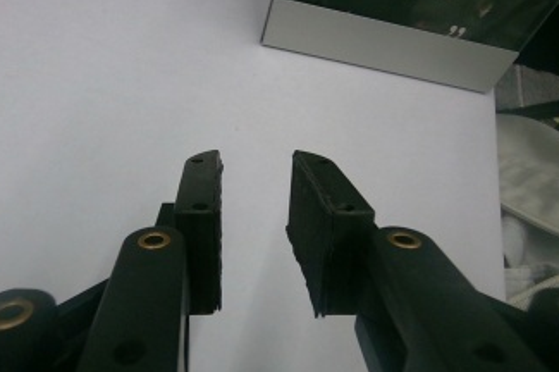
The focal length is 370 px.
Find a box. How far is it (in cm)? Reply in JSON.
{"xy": [442, 38], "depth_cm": 22.1}
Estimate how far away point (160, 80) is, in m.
0.208
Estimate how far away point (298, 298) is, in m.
0.161
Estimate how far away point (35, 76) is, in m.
0.195
